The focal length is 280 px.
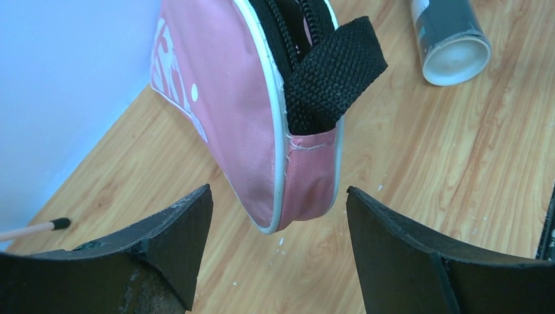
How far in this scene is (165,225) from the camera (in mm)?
91

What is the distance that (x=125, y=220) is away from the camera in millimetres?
436

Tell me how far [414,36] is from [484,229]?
28.6 cm

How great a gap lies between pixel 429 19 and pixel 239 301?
0.386m

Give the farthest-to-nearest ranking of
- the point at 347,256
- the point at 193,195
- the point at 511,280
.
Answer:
the point at 347,256 > the point at 193,195 > the point at 511,280

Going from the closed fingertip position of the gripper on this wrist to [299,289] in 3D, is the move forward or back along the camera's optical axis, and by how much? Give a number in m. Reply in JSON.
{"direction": "forward", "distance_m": 0.138}

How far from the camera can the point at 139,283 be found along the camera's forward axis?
7.2cm

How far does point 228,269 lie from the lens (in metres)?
0.329

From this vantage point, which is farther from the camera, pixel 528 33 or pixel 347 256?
pixel 528 33

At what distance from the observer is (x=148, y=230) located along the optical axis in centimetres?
8.7

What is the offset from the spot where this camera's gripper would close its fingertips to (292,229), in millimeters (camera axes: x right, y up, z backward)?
(13, -62, -174)

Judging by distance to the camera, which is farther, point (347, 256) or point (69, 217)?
point (69, 217)

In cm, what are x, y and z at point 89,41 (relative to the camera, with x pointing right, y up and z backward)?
(-38.0, 23.3, -55.1)

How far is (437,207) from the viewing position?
277 millimetres

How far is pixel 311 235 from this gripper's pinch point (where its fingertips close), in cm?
17.8

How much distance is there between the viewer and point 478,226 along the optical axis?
25.5 centimetres

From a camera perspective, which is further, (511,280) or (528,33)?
(528,33)

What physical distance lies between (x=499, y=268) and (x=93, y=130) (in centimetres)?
71.1

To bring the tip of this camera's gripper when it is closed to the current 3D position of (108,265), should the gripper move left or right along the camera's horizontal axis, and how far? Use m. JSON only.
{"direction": "left", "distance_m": 0.035}

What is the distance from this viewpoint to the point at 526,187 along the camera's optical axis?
0.256 metres

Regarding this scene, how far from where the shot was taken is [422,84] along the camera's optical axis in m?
0.357

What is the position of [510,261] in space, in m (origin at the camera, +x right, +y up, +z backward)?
(0.050, -0.022, -0.061)

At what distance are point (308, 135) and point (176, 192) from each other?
0.347 m

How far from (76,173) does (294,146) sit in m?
0.597

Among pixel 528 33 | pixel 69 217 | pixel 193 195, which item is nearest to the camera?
pixel 193 195

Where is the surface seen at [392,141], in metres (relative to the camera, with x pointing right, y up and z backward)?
(0.129, 0.021, -0.332)

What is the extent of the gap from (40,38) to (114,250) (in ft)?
2.049
